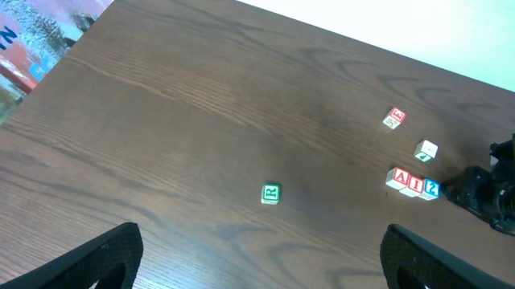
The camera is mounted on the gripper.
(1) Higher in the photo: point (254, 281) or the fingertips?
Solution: In the photo, the fingertips appear higher than point (254, 281).
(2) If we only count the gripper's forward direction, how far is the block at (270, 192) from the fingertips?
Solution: Still 31.6 centimetres.
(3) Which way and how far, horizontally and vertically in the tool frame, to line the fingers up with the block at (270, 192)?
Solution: The gripper should go 2.0 centimetres to the right and 21.3 centimetres down.
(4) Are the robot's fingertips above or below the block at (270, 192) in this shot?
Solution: The robot's fingertips appear below the block at (270, 192) in the shot.
